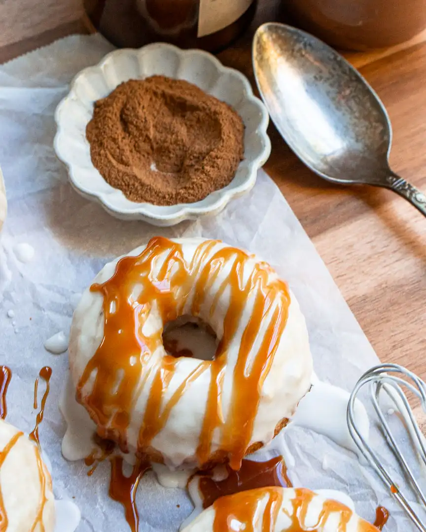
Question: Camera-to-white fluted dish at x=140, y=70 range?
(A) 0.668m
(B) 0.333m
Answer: (B) 0.333m

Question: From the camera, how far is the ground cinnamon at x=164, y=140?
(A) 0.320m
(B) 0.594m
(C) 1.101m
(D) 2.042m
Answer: (A) 0.320m

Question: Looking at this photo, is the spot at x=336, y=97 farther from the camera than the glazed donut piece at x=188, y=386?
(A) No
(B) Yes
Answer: (B) Yes

